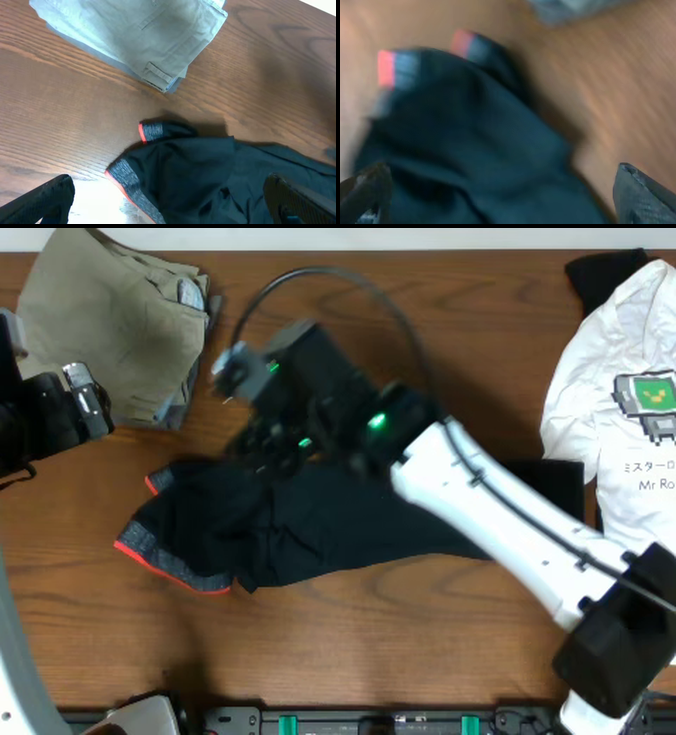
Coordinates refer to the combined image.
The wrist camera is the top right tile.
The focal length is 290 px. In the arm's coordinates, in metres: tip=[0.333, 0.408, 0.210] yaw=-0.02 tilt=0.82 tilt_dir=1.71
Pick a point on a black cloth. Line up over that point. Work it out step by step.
Black cloth: at (461, 153)
Going straight down, the gripper lands at: (537, 191)
Error right in the image ≈ -0.065 m
Error up in the image ≈ 0.032 m
Image right, in the arm's axes = (cos(yaw), sin(yaw)) = (cos(-0.02), sin(-0.02)) = (1.000, -0.020)
Image up, in the arm's axes = (-sin(yaw), cos(yaw)) = (0.020, 1.000)
Move = error right * image right + error up * image up = -0.065 * (1.000, -0.020) + 0.032 * (0.020, 1.000) = (-0.064, 0.033) m
Target = tip + move = (0.333, 0.408) + (-0.064, 0.033) = (0.269, 0.441) m
Distance to move = sqrt((-0.064)^2 + 0.033^2) = 0.072 m
Lined up before moving (within 0.02 m)? 0.072 >= 0.02, so no
